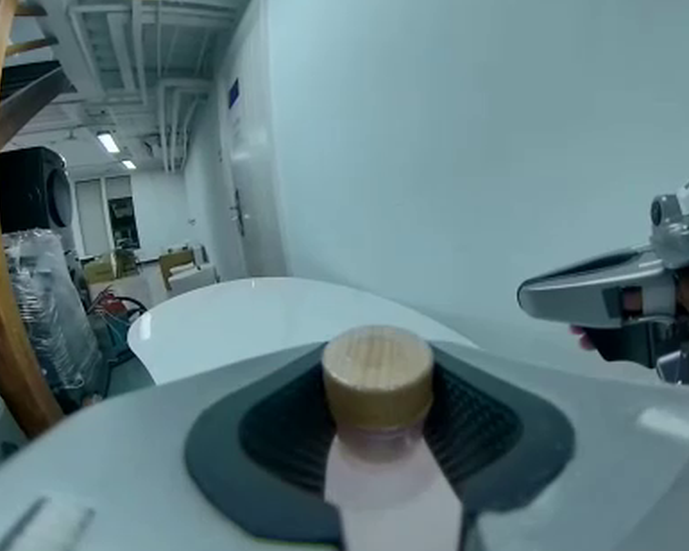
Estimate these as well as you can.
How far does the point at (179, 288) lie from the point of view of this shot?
344.3 cm
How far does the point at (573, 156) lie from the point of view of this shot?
27.4 cm
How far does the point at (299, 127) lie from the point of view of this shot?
83.3 cm
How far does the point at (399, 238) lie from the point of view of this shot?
60.9 cm
